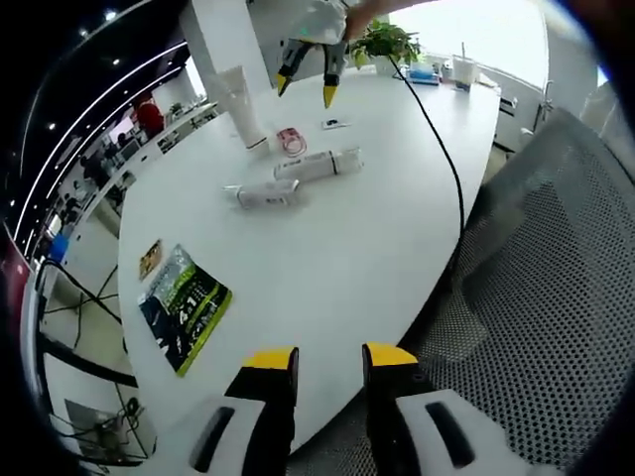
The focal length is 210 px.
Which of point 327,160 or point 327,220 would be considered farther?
point 327,160

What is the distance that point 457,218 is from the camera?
0.199 meters

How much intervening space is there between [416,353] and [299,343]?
95 millimetres

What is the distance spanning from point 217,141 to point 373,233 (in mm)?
581

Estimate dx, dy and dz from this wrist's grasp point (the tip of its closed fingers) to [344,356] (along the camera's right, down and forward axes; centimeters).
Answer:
(1.6, 3.0, 2.2)

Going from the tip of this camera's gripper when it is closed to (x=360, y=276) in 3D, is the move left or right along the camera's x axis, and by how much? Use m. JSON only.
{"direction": "right", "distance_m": 0.032}

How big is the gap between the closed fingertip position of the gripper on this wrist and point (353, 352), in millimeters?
42

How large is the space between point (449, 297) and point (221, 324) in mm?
215

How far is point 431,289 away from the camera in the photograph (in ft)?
0.533

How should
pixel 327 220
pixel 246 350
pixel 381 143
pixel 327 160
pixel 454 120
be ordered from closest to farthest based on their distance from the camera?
pixel 246 350
pixel 327 220
pixel 327 160
pixel 381 143
pixel 454 120

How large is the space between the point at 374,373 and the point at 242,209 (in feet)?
0.857

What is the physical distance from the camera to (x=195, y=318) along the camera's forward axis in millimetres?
184

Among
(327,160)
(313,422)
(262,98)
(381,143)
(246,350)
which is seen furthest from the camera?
(262,98)

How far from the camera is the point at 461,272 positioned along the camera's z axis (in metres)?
0.171

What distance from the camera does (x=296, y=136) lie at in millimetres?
325

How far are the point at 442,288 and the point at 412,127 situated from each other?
33.3cm

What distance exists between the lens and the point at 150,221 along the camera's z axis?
1.109 ft

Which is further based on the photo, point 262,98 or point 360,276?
point 262,98

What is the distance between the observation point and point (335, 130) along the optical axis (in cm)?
36.9

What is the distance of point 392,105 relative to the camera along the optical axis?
1.425ft

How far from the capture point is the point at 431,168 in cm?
25.5

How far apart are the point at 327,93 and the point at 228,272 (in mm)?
316

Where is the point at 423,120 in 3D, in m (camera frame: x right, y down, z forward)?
(0.209, -0.285, 0.359)

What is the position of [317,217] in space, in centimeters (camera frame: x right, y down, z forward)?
(-1.2, -3.7, 23.3)

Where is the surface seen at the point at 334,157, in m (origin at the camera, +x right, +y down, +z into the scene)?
(0.010, -0.123, 0.256)

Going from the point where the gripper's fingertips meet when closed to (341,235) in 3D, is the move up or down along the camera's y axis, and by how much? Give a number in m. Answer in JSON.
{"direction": "up", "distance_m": 0.066}

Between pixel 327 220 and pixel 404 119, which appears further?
pixel 404 119
